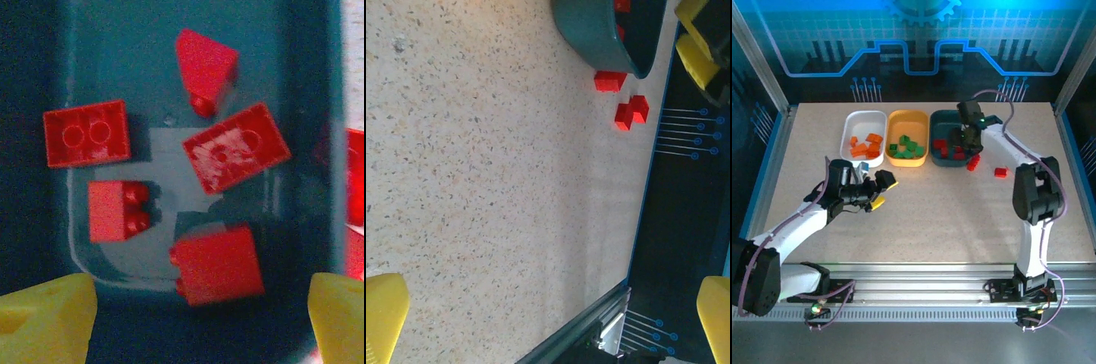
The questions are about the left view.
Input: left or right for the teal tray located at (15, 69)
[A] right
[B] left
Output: B
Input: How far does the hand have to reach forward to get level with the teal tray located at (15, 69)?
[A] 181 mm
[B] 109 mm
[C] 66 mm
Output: B
